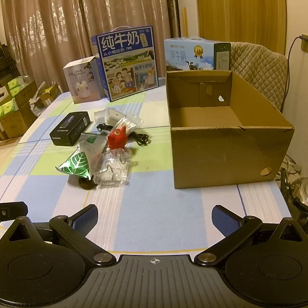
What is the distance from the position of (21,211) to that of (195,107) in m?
0.538

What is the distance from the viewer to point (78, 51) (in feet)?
4.681

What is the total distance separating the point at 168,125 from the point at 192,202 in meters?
0.258

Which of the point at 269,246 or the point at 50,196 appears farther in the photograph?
the point at 50,196

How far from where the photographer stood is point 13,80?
44.09 inches

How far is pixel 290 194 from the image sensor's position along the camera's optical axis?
1.479ft

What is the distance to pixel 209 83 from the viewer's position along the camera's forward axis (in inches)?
19.46

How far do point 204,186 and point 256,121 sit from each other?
209mm

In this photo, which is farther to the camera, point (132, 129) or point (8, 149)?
point (8, 149)

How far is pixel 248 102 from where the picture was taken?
39.6 centimetres

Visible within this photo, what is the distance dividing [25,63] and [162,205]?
2.158 m

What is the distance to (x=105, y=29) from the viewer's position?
1.303m

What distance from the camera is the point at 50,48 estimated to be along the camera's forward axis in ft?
4.418

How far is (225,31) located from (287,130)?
69.9 cm

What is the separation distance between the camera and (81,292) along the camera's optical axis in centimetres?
3.6

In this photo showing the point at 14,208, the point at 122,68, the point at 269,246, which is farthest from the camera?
the point at 122,68

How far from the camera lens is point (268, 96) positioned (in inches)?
30.13

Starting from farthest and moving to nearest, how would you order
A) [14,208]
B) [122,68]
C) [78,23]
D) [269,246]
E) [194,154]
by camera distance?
[78,23]
[122,68]
[194,154]
[14,208]
[269,246]

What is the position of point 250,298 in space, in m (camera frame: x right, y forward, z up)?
(0.028, 0.032, -0.041)

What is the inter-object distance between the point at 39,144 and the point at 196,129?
0.525 metres

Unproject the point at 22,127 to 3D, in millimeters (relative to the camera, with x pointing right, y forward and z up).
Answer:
(-1034, 1113, 224)

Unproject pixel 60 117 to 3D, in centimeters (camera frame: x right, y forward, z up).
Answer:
(-37.9, 64.2, 15.5)

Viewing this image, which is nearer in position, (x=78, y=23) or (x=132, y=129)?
(x=132, y=129)
